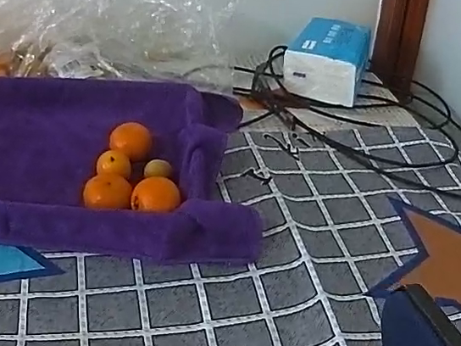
how wide the blue-and-white box is?

96mm

Tell me how far into the scene the purple towel sits, measured from the camera.

516mm

